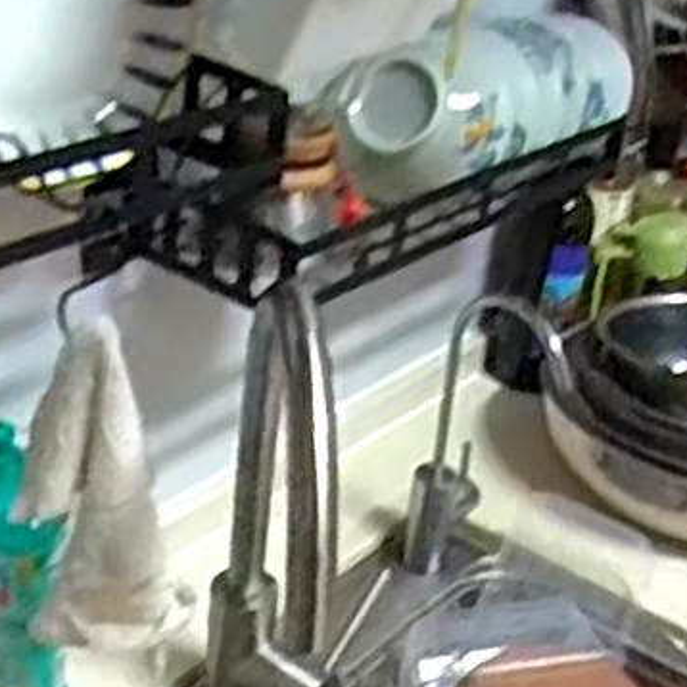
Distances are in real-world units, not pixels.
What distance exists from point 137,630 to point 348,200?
0.306 metres

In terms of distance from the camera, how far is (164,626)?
711 mm

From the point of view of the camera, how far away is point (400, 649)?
0.978 m

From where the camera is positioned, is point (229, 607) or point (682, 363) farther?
point (682, 363)

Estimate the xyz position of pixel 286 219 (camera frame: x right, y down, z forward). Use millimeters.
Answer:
(-35, -78, 811)

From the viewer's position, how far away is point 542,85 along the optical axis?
0.950 metres

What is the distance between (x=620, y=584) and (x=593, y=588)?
0.071 ft

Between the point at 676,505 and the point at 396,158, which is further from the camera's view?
the point at 676,505

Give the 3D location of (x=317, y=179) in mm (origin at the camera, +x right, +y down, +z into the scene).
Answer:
(-16, -106, 831)

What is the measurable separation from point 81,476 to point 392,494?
0.404m

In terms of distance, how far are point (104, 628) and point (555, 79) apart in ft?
1.723

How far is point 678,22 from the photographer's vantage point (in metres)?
1.170

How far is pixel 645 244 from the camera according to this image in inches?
50.12

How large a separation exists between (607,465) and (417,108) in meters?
0.364

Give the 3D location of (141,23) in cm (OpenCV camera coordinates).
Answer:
(-10.6, -16.8, 68.3)

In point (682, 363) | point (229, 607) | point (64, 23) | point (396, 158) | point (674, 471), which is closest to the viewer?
point (64, 23)

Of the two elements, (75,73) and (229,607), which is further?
(229,607)

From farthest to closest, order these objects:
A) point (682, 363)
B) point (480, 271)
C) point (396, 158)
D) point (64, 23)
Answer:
point (480, 271) > point (682, 363) > point (396, 158) > point (64, 23)

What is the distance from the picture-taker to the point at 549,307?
122.0cm

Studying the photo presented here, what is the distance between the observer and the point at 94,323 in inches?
25.23

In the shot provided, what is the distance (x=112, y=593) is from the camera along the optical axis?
2.242ft

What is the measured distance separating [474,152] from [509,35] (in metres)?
0.127

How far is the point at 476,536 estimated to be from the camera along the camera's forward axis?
1061mm
